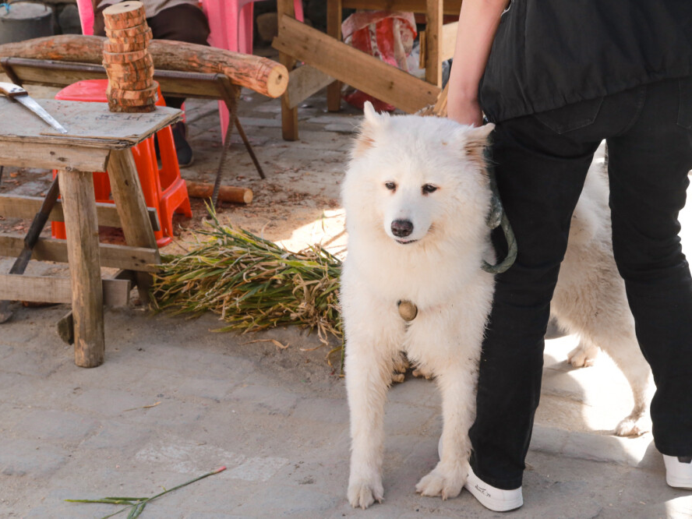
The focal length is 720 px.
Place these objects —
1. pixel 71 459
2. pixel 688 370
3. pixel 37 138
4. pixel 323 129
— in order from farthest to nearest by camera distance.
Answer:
pixel 323 129, pixel 37 138, pixel 71 459, pixel 688 370

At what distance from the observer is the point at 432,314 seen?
6.65 ft

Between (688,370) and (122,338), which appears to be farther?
(122,338)

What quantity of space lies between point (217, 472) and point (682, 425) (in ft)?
4.74

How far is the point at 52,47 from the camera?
189 inches

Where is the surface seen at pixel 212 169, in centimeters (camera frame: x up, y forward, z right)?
(68, 542, -101)

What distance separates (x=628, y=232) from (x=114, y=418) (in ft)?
6.24

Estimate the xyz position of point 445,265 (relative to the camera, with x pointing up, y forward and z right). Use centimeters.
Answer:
(-2, 197, 27)

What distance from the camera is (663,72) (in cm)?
160

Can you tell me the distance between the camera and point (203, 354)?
3.15 meters

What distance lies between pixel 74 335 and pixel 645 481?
7.61ft

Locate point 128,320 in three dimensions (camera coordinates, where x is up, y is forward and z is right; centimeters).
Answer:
(-29, 346, -104)

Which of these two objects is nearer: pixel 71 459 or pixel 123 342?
pixel 71 459

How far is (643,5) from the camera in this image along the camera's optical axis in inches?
62.4

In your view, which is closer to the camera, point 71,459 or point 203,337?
point 71,459

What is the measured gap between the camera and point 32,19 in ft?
26.7

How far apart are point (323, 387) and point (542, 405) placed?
0.86 meters

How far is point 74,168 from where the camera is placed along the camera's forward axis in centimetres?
290

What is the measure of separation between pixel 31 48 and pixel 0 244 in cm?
183

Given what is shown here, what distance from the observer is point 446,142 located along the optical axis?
1.88 metres

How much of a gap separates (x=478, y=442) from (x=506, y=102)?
3.13 feet

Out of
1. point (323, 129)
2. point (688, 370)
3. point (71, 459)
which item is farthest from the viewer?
point (323, 129)

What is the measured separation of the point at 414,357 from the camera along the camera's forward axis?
2.11 meters
